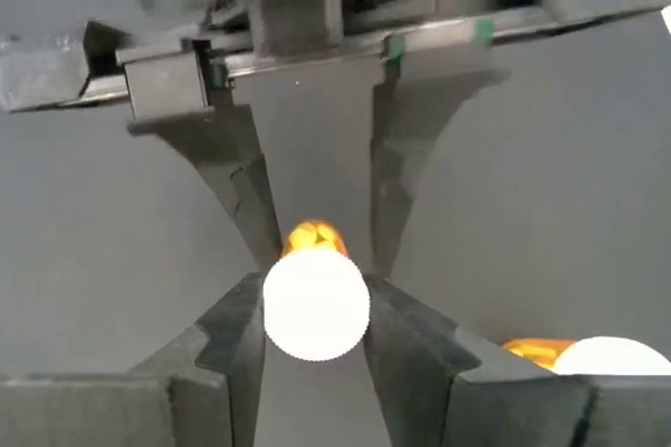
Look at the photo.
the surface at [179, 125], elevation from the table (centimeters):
12.5
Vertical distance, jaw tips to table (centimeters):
11.7
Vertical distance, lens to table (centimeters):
22.9
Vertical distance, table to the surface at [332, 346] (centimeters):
13.1
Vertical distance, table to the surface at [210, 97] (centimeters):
12.7
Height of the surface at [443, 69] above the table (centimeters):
13.2
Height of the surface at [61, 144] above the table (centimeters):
0.0
